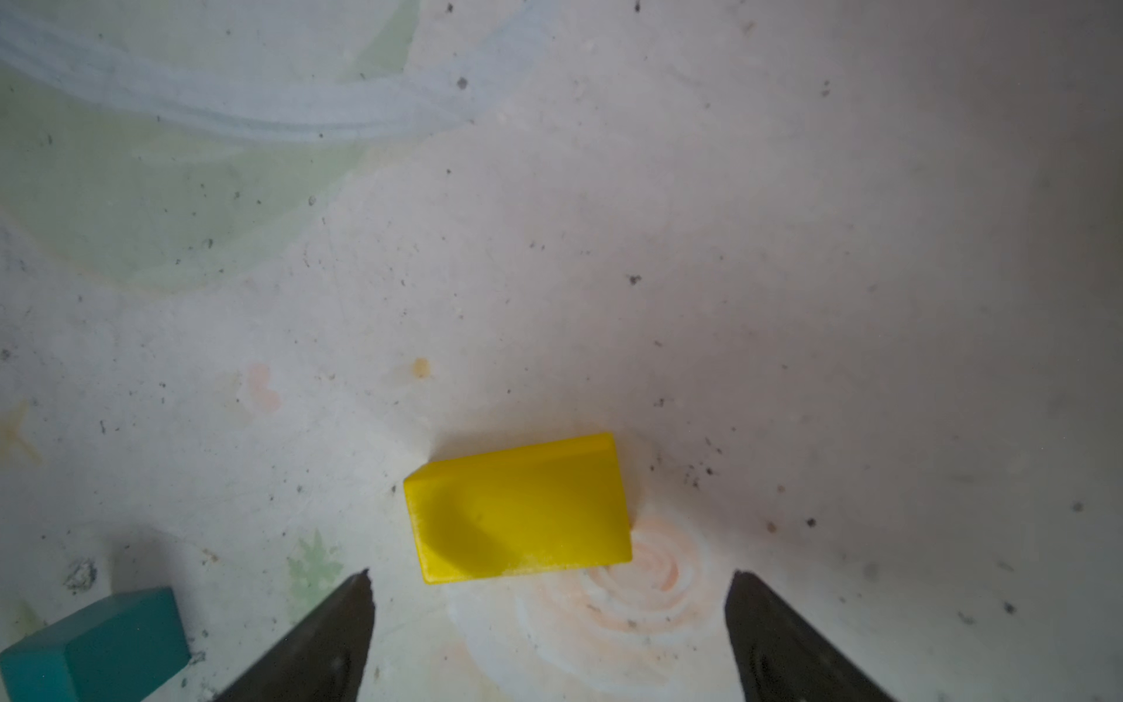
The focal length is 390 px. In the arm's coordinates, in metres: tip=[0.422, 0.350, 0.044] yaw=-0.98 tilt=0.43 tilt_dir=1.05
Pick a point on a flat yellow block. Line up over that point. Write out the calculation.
Flat yellow block: pixel (519, 508)
Going straight down, the gripper lands at: (555, 567)
Offset right in the image ≈ -0.011 m
Offset up in the image ≈ 0.014 m
Image right, in the arm's axes = (cos(yaw), sin(yaw)) = (cos(-0.98), sin(-0.98)) = (0.557, -0.830)
Image up, in the arm's axes = (-sin(yaw), cos(yaw)) = (0.830, 0.557)
Move = offset right × image right + offset up × image up = -0.011 × (0.557, -0.830) + 0.014 × (0.830, 0.557) = (0.005, 0.017) m
Target = tip + move = (0.422, 0.350) + (0.005, 0.017) = (0.427, 0.367) m
Distance to move = √(0.005² + 0.017²) = 0.018 m
Lined up before moving (within 0.02 m)? 0.018 < 0.02, so yes
